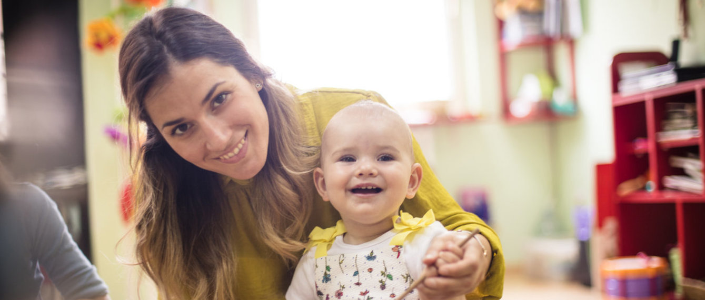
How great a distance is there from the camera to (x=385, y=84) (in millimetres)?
3080

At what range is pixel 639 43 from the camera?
2732 mm

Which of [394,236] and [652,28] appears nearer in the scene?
[394,236]

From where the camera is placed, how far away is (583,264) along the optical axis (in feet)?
10.0

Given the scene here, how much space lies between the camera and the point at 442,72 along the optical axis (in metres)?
3.48

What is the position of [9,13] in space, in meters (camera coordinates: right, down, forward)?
(-0.48, -0.19, 0.75)

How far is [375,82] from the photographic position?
9.80ft

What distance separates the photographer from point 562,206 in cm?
350

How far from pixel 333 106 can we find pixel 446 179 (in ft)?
8.54

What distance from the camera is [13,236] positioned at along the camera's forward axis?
2.42 feet

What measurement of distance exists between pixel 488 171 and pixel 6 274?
10.1 feet

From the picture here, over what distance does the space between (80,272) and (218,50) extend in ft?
1.33

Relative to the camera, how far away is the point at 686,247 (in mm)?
2170

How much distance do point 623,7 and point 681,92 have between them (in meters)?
0.90

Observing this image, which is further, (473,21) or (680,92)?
(473,21)

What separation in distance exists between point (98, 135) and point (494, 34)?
2.82 metres

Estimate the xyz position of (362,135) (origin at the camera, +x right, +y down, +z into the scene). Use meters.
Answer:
(0.01, -0.02, 0.75)

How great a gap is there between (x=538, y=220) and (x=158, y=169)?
9.86 ft

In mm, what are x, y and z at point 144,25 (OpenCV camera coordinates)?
(-304, -181, 780)

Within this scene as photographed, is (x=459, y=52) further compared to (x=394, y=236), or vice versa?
(x=459, y=52)

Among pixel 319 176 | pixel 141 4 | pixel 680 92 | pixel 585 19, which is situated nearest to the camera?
pixel 319 176

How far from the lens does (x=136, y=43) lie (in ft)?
2.52

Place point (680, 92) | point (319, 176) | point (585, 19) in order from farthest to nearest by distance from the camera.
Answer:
point (585, 19)
point (680, 92)
point (319, 176)
